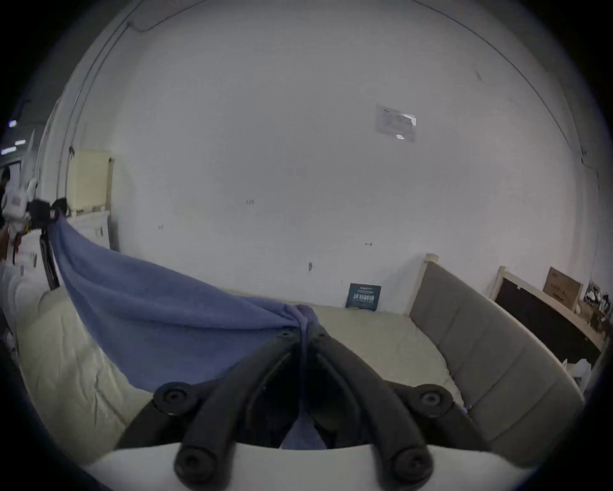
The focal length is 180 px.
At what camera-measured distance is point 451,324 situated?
19.38 inches

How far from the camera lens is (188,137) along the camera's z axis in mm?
776

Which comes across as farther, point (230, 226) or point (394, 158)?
point (230, 226)

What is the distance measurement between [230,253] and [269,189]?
1.302ft

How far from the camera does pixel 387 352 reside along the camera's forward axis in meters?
0.560

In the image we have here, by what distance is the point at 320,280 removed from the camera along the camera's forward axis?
0.921 m

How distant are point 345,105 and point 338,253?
745 mm

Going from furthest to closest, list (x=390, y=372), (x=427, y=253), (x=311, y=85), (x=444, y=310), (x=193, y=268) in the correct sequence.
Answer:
(x=193, y=268) → (x=427, y=253) → (x=311, y=85) → (x=444, y=310) → (x=390, y=372)

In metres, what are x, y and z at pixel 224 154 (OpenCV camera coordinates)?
(-0.423, -0.469, 0.796)

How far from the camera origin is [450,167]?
0.722 m

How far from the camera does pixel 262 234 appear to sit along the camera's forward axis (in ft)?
2.896

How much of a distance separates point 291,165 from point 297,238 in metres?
0.349

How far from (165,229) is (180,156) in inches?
18.10

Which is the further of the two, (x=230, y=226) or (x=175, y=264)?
(x=175, y=264)

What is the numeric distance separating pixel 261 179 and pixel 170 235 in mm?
683

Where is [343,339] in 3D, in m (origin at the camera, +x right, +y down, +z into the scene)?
(0.145, 0.367, 0.647)

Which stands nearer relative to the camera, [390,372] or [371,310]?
[390,372]

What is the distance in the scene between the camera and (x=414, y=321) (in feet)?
2.459

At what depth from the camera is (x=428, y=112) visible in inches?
25.78

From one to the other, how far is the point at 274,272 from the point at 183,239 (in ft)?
1.941

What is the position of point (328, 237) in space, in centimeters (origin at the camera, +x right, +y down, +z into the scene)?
(10.6, -4.1, 86.6)

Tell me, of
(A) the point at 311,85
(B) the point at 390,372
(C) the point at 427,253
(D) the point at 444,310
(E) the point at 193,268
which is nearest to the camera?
(B) the point at 390,372

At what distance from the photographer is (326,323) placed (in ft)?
2.502
